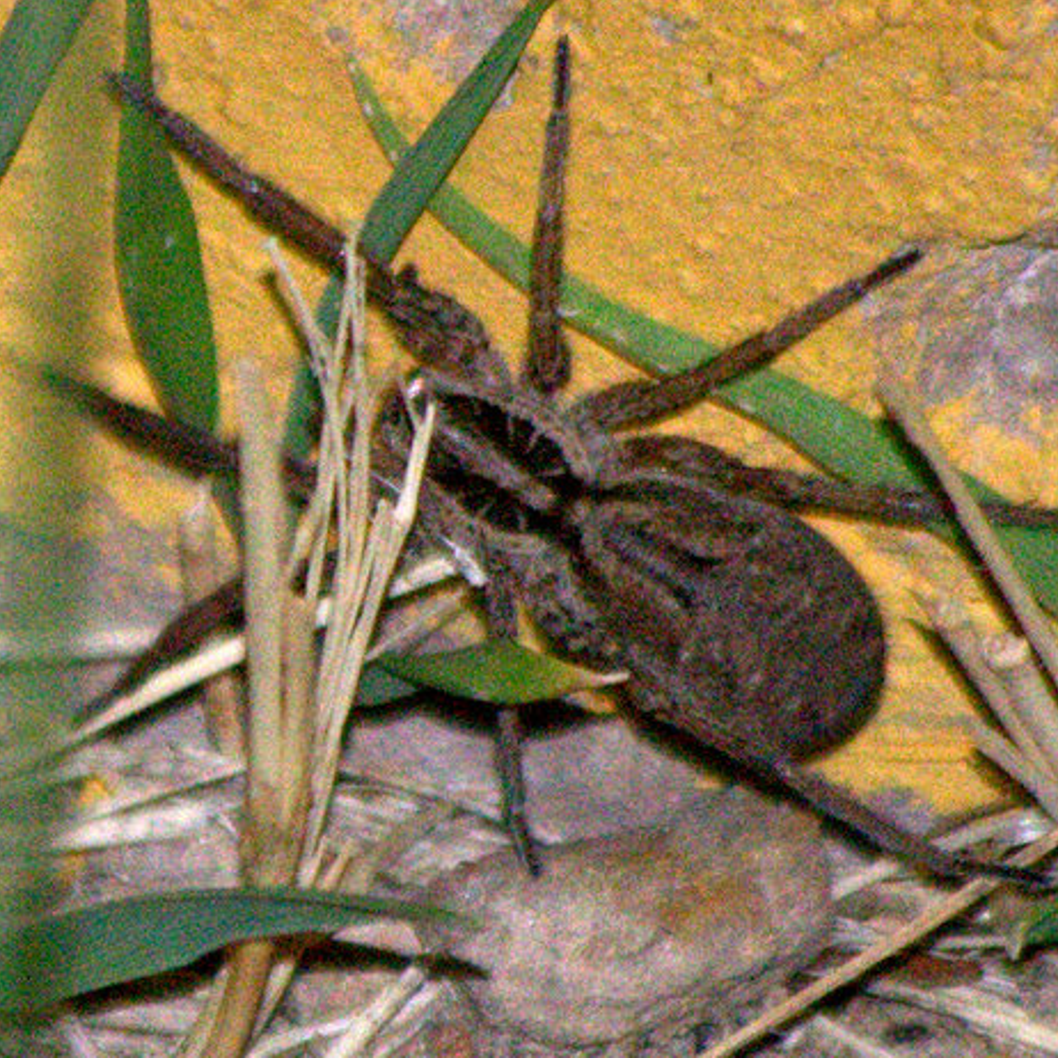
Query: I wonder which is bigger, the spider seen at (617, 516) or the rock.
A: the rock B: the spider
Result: B
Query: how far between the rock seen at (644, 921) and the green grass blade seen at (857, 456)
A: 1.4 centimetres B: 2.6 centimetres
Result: B
